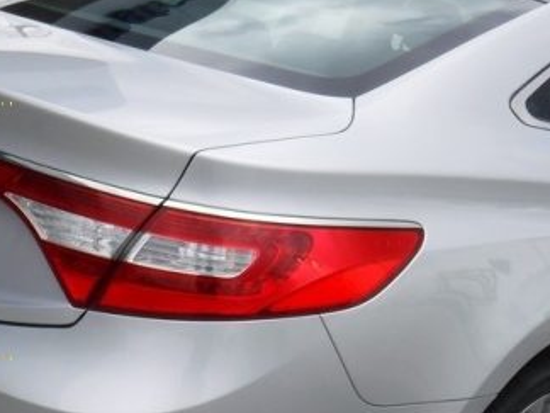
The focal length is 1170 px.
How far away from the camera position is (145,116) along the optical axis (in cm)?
221

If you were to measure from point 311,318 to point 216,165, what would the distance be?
12.7 inches

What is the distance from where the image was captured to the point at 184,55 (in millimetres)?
2734

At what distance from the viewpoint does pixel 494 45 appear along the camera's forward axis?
273 centimetres

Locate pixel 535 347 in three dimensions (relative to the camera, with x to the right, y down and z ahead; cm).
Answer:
(56, 30, 250)

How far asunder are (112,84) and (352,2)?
0.89 m

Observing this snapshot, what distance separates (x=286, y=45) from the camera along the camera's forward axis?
9.19 feet

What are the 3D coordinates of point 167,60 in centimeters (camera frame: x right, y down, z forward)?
(-24, -33, 266)

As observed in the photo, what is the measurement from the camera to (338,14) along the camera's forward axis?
2.99m

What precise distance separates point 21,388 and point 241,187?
54 centimetres

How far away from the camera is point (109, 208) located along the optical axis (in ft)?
6.94

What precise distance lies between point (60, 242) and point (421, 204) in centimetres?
70

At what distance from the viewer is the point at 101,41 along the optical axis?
2.81 m

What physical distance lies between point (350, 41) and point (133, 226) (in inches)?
37.0

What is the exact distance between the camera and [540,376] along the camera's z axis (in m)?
2.58

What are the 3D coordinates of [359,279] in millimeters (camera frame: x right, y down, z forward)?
(156, 136, 2170)

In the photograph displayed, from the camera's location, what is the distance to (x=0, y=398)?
216cm
